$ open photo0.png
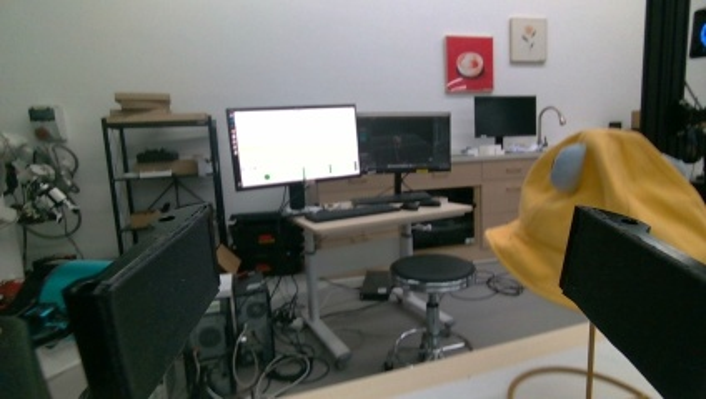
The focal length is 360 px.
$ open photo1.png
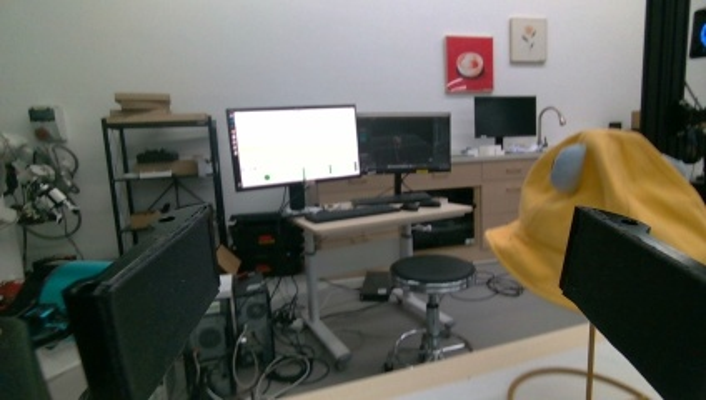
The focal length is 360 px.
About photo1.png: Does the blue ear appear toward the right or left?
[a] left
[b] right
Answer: [b]
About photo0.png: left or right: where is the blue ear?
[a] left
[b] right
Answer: [b]
